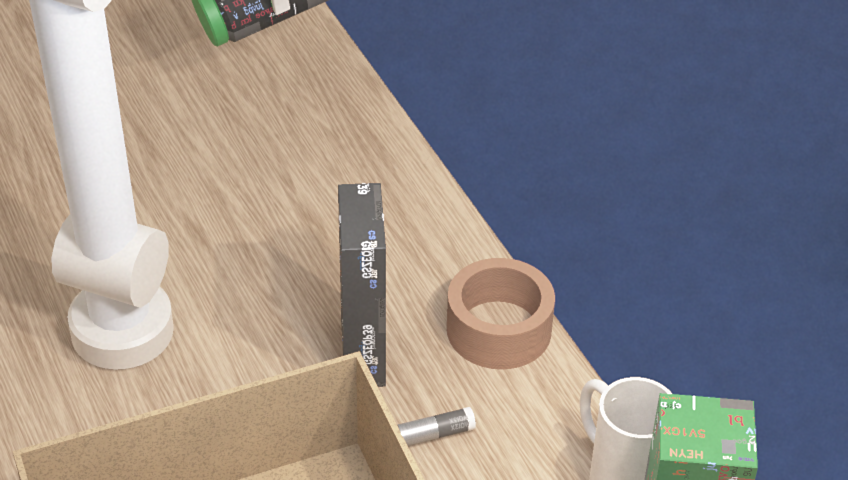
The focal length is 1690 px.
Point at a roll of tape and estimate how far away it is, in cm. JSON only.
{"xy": [494, 337], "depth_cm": 156.8}
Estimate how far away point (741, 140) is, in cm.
295.7
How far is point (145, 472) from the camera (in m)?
1.44
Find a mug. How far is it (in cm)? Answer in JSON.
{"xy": [628, 415], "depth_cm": 147.3}
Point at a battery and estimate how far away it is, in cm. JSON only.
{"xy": [437, 426], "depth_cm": 152.3}
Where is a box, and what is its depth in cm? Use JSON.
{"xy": [363, 275], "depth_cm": 147.4}
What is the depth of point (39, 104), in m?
1.87
